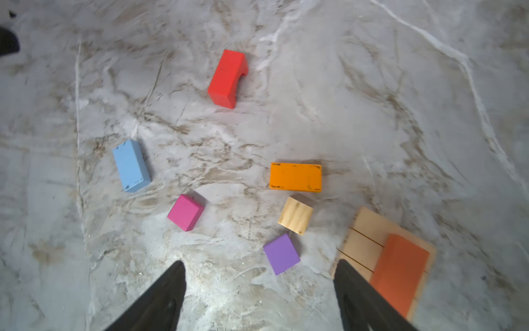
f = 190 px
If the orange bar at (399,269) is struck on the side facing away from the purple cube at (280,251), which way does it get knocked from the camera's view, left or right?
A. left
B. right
A.
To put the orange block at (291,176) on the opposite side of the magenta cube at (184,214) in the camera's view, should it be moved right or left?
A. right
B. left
B.
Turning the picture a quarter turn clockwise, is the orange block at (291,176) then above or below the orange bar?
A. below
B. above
B.
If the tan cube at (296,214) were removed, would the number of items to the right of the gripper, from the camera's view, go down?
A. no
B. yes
B.
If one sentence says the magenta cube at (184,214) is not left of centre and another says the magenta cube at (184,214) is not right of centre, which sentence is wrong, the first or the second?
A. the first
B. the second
A.
